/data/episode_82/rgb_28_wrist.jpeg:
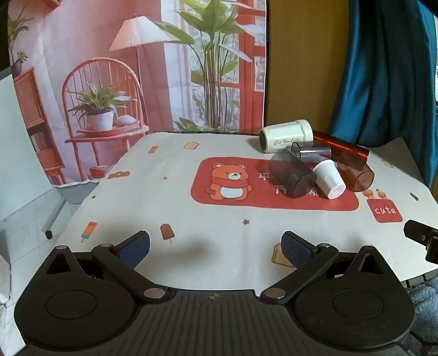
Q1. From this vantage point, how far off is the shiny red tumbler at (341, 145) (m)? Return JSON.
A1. {"answer_m": 0.467}

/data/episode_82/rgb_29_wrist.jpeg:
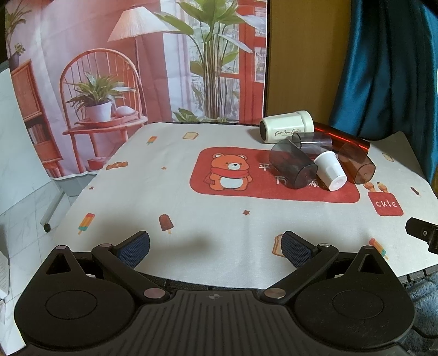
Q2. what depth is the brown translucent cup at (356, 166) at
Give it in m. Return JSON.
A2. {"answer_m": 0.379}

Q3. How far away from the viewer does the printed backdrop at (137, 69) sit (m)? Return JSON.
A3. {"answer_m": 0.657}

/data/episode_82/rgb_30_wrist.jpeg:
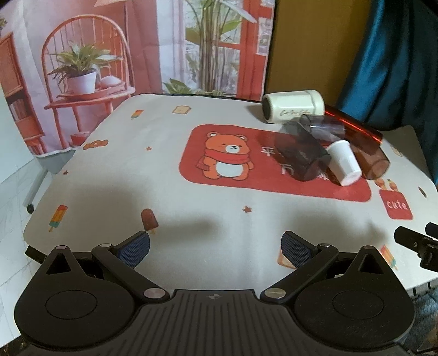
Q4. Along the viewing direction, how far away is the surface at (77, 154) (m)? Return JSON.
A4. {"answer_m": 0.362}

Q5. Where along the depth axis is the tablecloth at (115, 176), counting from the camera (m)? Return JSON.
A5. {"answer_m": 0.325}

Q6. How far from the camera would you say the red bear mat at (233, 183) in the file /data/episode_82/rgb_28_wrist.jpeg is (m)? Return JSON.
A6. {"answer_m": 0.444}

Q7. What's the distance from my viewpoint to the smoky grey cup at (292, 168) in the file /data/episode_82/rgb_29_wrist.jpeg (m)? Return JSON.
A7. {"answer_m": 0.377}

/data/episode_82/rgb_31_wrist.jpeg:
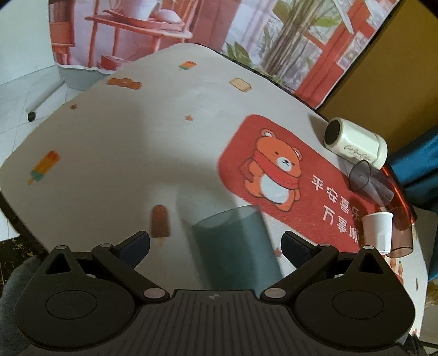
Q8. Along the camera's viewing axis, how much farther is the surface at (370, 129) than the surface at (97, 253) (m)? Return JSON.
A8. {"answer_m": 0.391}

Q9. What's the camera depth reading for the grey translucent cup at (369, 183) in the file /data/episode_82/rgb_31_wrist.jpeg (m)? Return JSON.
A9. {"answer_m": 0.289}

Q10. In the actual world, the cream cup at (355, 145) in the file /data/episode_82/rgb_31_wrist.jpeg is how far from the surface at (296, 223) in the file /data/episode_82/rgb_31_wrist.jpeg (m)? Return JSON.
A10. {"answer_m": 0.213}

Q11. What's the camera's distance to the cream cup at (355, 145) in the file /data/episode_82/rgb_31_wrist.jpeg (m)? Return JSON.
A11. {"answer_m": 0.318}

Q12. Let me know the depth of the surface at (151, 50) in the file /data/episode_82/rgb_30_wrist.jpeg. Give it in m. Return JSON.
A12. {"answer_m": 0.572}

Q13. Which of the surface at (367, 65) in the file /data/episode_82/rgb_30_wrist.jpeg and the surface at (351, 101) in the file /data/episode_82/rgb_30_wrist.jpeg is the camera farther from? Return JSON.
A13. {"answer": "surface at (351, 101) in the file /data/episode_82/rgb_30_wrist.jpeg"}

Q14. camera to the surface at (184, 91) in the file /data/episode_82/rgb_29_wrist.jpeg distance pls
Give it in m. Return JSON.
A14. {"answer_m": 0.744}

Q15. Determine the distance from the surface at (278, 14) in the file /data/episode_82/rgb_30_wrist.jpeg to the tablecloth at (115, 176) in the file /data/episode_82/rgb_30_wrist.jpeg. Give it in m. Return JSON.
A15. {"answer_m": 0.684}

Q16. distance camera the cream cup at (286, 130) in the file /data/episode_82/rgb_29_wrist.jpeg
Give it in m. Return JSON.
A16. {"answer_m": 0.492}

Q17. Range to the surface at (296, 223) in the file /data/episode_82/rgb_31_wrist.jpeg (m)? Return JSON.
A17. {"answer_m": 0.256}

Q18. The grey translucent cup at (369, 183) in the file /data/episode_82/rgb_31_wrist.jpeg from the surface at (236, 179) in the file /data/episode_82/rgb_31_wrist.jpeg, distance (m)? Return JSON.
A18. {"answer_m": 0.252}

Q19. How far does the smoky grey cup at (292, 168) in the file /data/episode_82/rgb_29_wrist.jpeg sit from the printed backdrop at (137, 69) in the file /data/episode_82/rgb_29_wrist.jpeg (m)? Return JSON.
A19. {"answer_m": 0.673}

